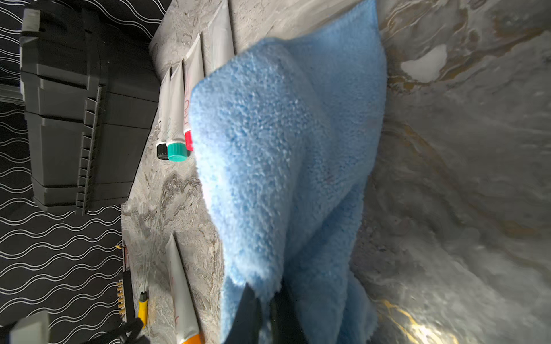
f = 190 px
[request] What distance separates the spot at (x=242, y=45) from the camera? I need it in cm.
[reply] 22.5 centimetres
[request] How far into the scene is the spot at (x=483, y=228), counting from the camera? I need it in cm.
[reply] 10.0 centimetres
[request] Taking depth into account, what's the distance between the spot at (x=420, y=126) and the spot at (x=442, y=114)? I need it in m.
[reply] 0.011 metres
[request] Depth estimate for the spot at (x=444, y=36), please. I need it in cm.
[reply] 11.0 centimetres
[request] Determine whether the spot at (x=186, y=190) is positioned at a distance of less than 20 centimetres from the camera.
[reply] no
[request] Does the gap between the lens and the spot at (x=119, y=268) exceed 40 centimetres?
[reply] yes
